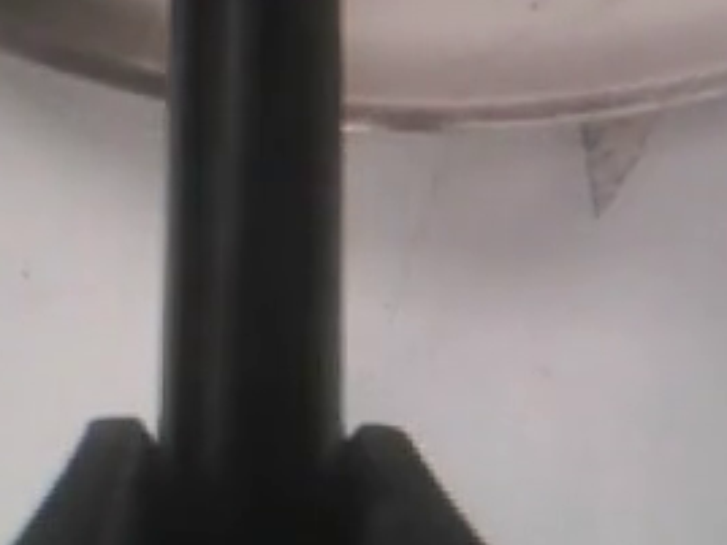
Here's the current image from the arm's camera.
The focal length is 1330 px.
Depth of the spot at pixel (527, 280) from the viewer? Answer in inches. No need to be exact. 7 inches
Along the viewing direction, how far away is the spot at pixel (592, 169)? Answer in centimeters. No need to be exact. 17 centimeters
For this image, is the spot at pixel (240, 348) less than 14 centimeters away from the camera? yes
